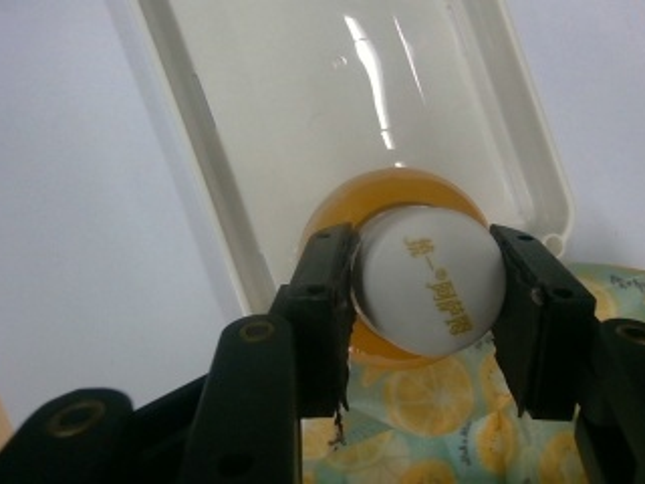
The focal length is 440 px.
* **the white cap located at 428,269 aperture needed:** 0.032 metres
